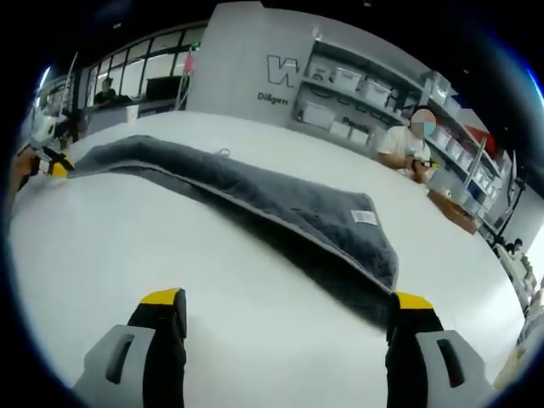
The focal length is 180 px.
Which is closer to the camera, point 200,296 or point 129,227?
point 200,296

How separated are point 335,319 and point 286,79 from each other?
2810mm

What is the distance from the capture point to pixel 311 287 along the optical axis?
0.581ft

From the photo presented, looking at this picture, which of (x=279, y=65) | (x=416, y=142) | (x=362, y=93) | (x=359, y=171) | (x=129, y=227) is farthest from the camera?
(x=279, y=65)

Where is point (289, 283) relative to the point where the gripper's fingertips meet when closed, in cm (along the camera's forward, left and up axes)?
(4.8, 0.3, -1.9)

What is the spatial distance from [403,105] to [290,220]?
10.027 ft

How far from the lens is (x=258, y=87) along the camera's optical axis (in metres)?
2.18

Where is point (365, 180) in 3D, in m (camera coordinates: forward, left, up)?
(0.544, -0.274, 0.101)

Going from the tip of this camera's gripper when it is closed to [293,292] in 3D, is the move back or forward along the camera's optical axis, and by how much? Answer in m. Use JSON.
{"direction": "forward", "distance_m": 0.040}

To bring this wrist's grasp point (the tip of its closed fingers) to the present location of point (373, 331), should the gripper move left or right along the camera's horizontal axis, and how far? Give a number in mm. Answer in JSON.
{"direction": "right", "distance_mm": 85}

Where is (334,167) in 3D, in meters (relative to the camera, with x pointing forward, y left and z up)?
(0.552, -0.170, 0.140)

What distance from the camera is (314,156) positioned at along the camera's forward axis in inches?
23.31

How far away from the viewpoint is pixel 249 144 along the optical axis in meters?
0.52

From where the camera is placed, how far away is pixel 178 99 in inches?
80.42

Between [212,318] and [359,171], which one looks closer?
[212,318]

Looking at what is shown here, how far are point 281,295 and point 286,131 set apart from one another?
922 mm

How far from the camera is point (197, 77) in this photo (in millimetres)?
1938

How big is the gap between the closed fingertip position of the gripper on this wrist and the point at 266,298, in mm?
46

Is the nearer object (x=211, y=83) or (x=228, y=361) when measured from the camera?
(x=228, y=361)

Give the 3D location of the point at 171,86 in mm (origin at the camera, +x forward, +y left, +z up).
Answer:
(2131, 1942, 2199)

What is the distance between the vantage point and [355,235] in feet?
0.72

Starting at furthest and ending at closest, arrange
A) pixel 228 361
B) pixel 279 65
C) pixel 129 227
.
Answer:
pixel 279 65
pixel 129 227
pixel 228 361

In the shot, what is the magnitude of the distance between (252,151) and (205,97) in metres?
2.54

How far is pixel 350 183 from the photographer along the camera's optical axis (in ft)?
1.57

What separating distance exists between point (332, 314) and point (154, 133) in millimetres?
686

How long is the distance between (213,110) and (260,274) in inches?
112.76

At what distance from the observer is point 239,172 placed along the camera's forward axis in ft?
0.80
